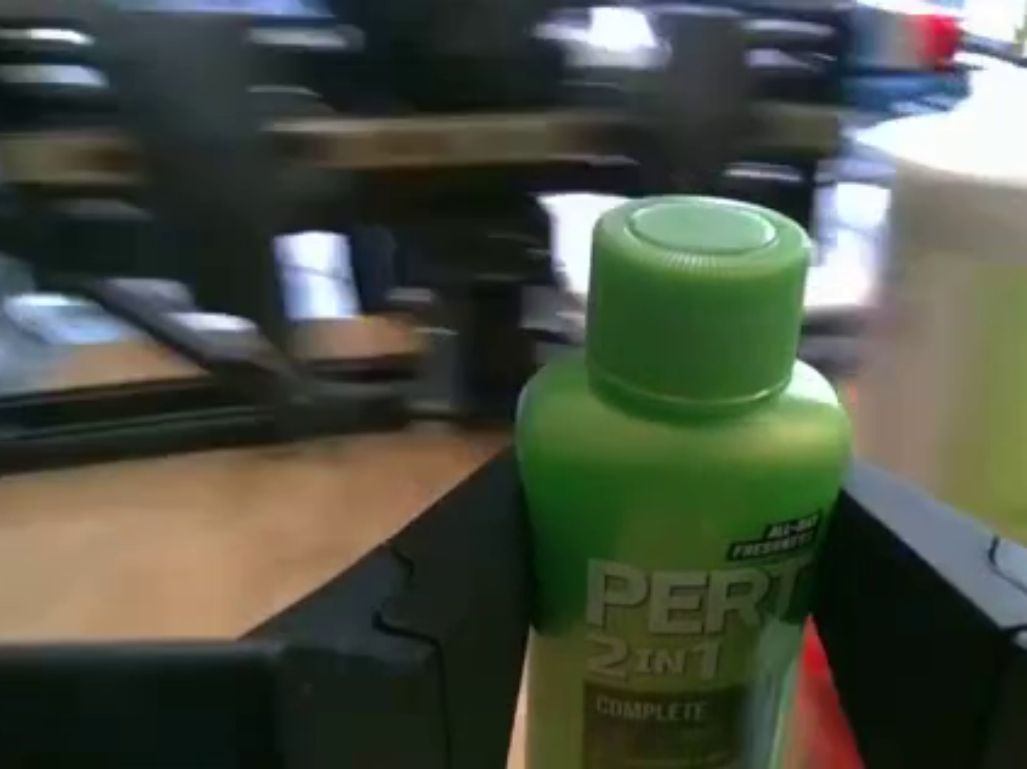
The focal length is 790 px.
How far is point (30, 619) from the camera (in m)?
0.388
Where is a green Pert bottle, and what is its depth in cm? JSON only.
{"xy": [685, 428], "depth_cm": 7.5}
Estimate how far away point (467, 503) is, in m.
0.083
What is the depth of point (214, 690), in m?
0.035
